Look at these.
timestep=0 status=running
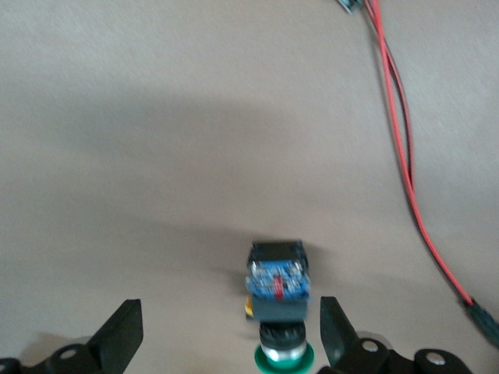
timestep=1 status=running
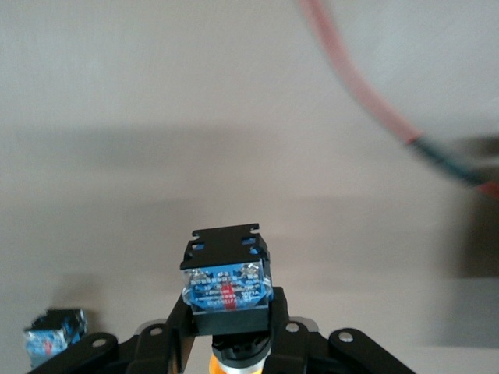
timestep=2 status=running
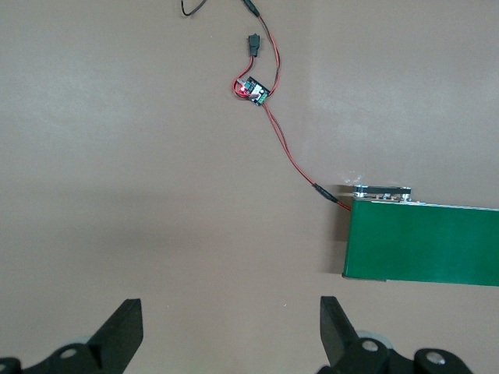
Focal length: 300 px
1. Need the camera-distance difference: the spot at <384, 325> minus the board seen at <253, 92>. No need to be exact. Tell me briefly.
9 centimeters more distance.
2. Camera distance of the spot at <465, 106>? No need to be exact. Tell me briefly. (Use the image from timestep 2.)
Approximately 59 centimeters.
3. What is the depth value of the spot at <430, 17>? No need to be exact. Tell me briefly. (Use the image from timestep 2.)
Approximately 57 centimeters.
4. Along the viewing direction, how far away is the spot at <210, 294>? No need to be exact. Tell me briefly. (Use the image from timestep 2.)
Roughly 64 centimeters.
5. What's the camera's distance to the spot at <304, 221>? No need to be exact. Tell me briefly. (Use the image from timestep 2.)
62 centimeters.
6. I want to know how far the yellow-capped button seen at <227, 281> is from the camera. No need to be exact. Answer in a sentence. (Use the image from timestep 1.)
It's 12 centimeters away.
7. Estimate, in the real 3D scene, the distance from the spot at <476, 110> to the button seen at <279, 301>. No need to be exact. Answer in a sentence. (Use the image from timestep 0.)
It's about 15 centimeters.
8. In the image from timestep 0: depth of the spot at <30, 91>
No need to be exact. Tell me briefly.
18 centimeters, roughly.
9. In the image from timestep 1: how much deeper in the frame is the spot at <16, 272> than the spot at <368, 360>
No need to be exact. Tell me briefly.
By about 17 centimeters.
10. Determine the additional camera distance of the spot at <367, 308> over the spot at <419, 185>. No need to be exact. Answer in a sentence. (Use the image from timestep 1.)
I'd say 4 centimeters.
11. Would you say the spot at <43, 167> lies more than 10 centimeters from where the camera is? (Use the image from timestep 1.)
yes
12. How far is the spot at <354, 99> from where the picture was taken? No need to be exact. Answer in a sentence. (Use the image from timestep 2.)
It's about 59 centimeters away.
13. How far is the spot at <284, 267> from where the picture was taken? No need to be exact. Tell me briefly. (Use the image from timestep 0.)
17 centimeters, roughly.
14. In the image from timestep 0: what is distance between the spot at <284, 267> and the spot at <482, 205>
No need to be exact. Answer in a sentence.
My estimate is 12 centimeters.
